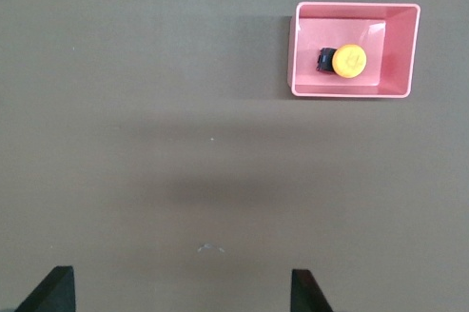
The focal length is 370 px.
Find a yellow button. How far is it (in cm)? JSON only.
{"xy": [348, 57], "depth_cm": 42.7}
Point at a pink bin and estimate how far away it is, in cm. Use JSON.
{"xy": [382, 28], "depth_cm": 49.6}
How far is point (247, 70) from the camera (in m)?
0.512
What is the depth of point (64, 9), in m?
0.497
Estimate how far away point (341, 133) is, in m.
0.529
